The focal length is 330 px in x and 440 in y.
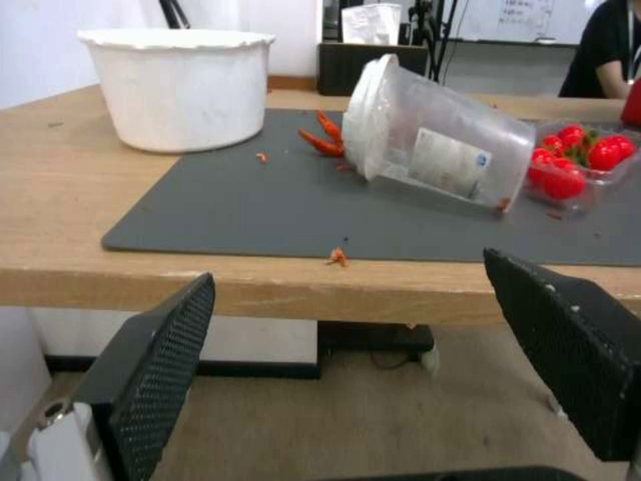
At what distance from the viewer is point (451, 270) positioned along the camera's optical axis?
229mm

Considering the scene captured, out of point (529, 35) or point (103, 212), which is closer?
point (103, 212)

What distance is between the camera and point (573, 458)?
3.377ft

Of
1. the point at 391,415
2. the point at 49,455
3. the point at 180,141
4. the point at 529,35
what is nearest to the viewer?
the point at 49,455

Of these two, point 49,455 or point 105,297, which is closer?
point 49,455

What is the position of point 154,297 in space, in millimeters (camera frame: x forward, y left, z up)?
(229, 118, -28)

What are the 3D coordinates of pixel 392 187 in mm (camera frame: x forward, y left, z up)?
(330, -73, 43)

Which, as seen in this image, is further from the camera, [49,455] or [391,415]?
[391,415]

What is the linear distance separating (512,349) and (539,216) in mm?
1295

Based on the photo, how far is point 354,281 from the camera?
21.9cm

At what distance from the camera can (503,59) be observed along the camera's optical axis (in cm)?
261.4

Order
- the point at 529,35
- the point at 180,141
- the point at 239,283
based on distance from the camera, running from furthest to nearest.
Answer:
1. the point at 529,35
2. the point at 180,141
3. the point at 239,283

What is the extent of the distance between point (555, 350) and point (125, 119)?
43.3cm

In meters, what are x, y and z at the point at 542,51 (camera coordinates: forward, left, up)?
(2.574, -1.780, 1.161)

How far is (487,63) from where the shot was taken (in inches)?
103.62

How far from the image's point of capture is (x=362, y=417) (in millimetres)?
1113

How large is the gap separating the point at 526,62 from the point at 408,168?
9.909ft

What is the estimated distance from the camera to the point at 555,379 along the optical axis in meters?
0.085

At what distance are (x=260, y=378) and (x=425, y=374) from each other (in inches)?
24.87

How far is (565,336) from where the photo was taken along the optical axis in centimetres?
8.0

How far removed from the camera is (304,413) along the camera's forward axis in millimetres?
1117

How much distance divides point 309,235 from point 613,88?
2.144 metres

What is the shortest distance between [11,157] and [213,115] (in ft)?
0.775
